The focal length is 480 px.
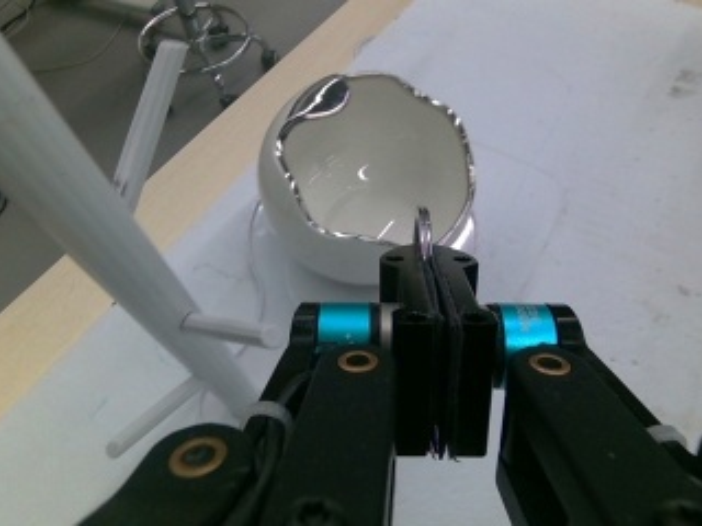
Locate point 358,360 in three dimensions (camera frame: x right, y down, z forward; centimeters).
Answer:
(0.1, 1.5, 7.5)

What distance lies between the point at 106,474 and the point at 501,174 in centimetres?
34.5

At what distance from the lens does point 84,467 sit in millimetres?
282

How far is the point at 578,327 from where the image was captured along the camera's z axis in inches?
3.35

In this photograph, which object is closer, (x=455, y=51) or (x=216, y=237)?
(x=216, y=237)

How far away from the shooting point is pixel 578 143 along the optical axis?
15.79 inches

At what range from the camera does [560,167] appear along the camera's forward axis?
0.387 meters

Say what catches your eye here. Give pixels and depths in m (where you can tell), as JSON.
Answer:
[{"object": "thin metal ring", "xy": [422, 224]}, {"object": "white eggshell-shaped bowl", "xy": [374, 141], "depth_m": 0.319}, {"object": "white peg stand", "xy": [44, 187], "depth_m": 0.110}]

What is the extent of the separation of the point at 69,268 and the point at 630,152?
46.9 cm

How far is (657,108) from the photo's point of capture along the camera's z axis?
0.422 meters

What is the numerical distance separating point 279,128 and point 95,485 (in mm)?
228

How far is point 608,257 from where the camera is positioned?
33.9cm

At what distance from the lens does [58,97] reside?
55.82 inches

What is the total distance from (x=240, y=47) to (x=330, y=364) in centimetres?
150.0

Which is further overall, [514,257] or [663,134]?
[663,134]

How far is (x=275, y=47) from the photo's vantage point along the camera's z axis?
1470 millimetres

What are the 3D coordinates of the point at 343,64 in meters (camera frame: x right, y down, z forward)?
(-0.007, -0.203, 0.486)

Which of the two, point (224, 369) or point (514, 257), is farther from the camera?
point (514, 257)
